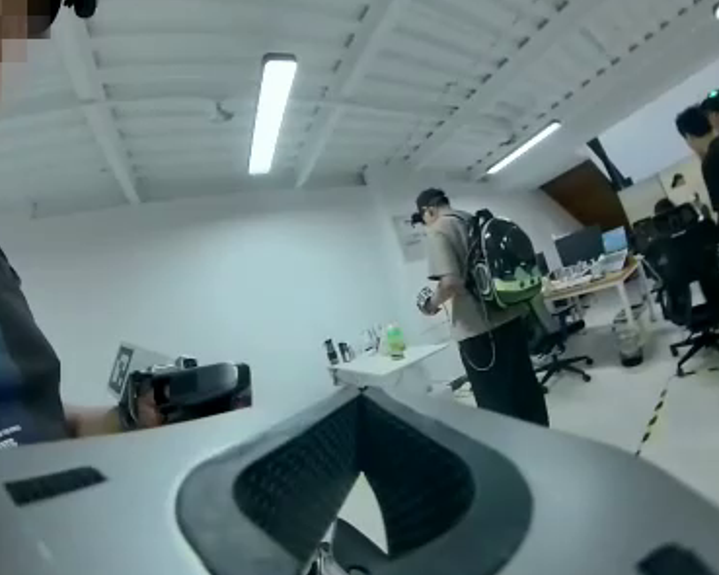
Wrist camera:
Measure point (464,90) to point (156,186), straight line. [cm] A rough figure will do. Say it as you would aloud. Three hundred twenty-eight centimetres.
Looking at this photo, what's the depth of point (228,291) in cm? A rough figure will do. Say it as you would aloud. Two hundred sixty-eight centimetres.
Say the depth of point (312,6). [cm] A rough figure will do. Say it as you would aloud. One hundred twenty-six centimetres.
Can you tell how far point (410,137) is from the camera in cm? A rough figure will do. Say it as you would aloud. Three hundred thirteen centimetres.
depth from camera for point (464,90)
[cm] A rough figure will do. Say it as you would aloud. Two hundred forty-three centimetres.
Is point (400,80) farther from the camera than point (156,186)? Nope.
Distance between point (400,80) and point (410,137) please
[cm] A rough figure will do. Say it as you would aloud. One hundred four centimetres.
